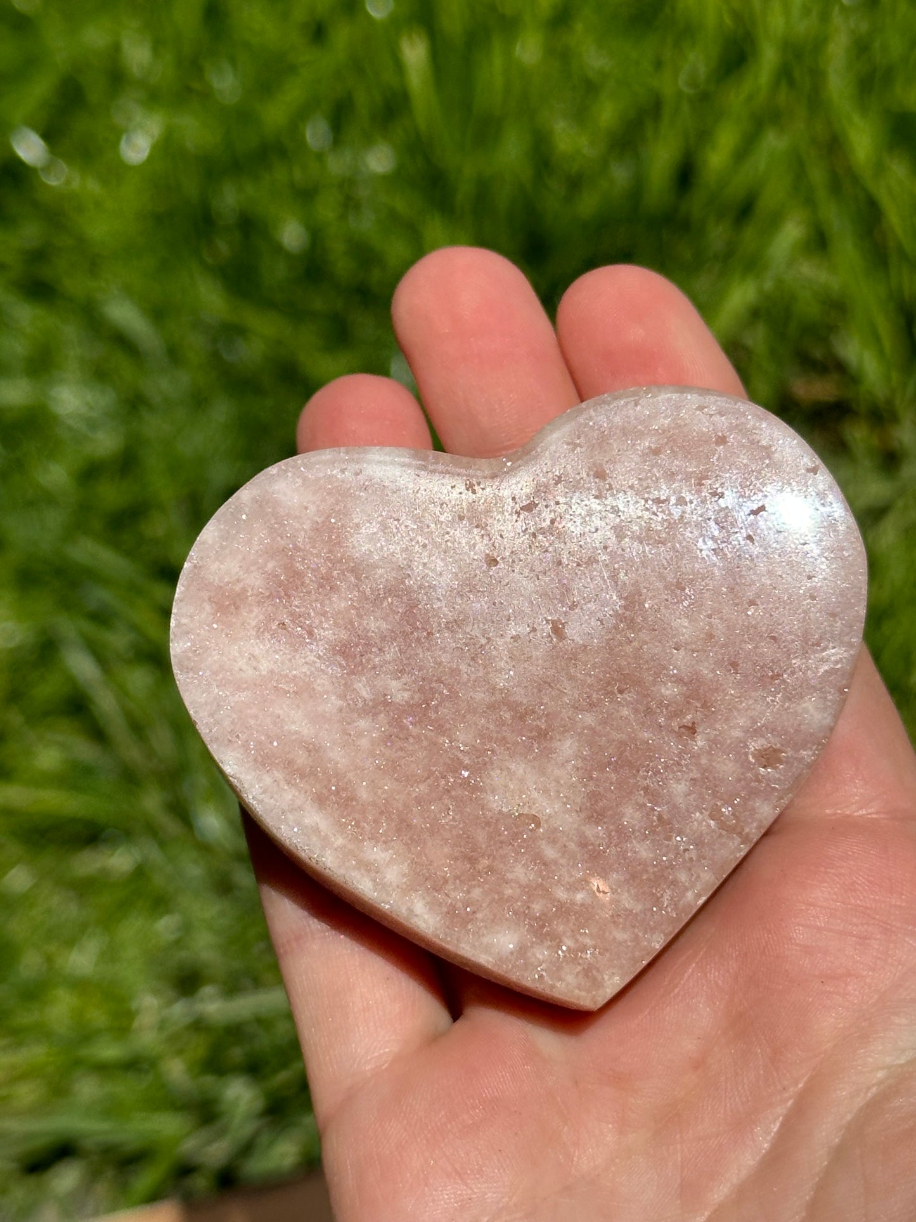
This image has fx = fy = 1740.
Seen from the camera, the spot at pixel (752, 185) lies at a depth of 24.2 centimetres.
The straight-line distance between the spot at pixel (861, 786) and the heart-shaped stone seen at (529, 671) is 4.1 centimetres.
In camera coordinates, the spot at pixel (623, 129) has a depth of 24.3 centimetres.
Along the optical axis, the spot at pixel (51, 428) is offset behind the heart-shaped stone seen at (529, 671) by 5.3 centimetres.
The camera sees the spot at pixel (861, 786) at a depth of 19.6 centimetres.
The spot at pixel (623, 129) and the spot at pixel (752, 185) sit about 2.0 centimetres from each other.
